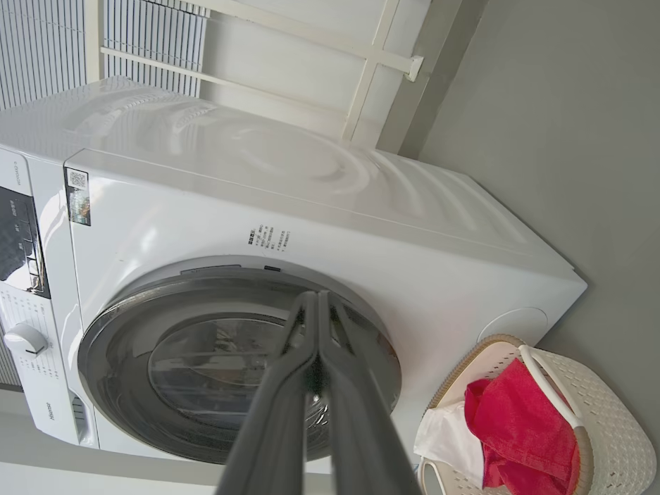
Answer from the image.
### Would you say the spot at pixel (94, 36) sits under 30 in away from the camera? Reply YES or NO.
NO

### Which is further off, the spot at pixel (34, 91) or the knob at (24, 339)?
the spot at pixel (34, 91)

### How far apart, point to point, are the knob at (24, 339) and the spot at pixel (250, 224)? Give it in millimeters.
roughly 394 mm

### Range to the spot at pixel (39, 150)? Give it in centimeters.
roughly 36.5 cm

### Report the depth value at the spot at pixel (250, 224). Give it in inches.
roughly 16.5 in

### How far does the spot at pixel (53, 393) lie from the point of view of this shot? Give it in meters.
roughly 0.556 m

